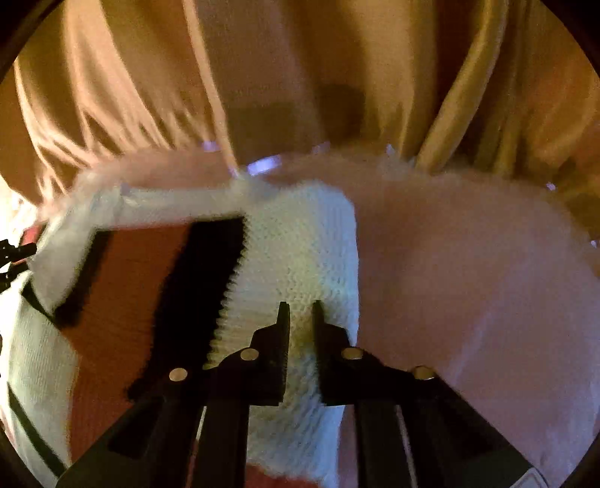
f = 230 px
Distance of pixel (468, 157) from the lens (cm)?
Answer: The estimated depth of pixel (468, 157) from the camera is 23.4 cm.
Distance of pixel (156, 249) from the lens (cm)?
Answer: The estimated depth of pixel (156, 249) from the camera is 16.2 cm.
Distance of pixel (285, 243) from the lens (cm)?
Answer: The estimated depth of pixel (285, 243) from the camera is 14.7 cm.
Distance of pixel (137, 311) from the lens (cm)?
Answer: The estimated depth of pixel (137, 311) from the camera is 13.0 cm.
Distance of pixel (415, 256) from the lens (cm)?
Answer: The estimated depth of pixel (415, 256) from the camera is 16.3 cm.
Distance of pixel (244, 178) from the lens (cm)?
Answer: The estimated depth of pixel (244, 178) from the camera is 21.7 cm.
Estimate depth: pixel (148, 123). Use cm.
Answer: Pixel (148, 123) appears at a camera distance of 25.3 cm.
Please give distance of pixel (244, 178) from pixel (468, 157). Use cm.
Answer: The distance separating pixel (244, 178) and pixel (468, 157) is roughly 28.6 cm.
